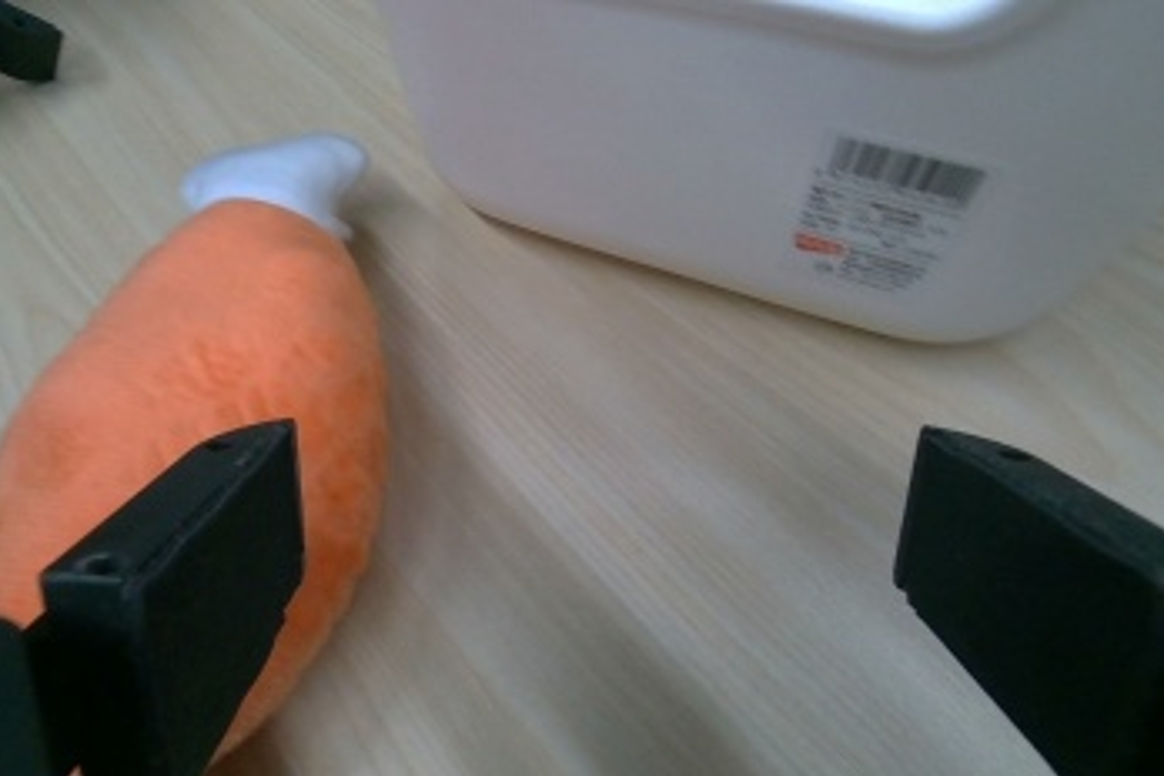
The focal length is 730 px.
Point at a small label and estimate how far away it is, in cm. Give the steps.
Location: (891, 195)
Opposite edges: (809, 195), (954, 236)
Span in the image = √((954 - 809)² + (236 - 195)²) = 151 px
Physical span ≈ 2.7 cm
Depth = focal length × physical span / span in the image = 730 × 2.7 / 151 = 13.1 cm
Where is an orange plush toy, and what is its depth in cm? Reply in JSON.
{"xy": [225, 342], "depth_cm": 14.1}
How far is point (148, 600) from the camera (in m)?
0.060
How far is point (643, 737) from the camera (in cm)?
14.5
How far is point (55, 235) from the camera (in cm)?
22.8
